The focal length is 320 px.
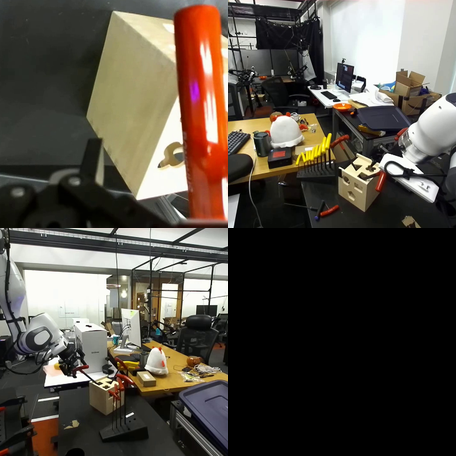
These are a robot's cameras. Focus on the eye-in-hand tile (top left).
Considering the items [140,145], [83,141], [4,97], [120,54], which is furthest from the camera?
[83,141]

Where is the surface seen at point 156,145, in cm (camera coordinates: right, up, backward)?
(3.7, -2.8, -28.0)

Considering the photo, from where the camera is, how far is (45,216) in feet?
0.367

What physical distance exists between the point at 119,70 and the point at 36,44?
0.089 meters

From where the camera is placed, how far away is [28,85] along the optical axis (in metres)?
0.352

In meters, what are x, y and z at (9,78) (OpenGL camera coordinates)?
(-0.109, 0.037, -0.338)

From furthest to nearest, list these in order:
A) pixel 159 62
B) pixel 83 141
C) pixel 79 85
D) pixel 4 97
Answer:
pixel 83 141, pixel 79 85, pixel 4 97, pixel 159 62

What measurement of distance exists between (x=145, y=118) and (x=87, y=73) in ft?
0.379

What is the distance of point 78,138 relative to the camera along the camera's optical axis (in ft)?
1.409

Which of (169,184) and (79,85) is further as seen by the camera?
(79,85)

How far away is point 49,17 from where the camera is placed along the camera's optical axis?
318 millimetres

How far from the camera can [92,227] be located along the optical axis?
98 millimetres

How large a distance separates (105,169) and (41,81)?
0.597 ft

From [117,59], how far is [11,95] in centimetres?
12.1

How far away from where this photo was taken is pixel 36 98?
1.200ft

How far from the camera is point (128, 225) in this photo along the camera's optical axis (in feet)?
0.279

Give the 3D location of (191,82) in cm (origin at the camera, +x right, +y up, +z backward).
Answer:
(3.1, 1.2, -12.6)

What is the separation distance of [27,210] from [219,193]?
0.251 ft

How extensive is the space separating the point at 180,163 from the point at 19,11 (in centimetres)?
22.1

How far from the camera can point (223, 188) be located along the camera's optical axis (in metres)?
0.130

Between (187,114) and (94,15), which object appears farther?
(94,15)

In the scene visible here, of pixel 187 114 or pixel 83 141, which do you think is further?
pixel 83 141

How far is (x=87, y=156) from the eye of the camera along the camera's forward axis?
13.6 centimetres
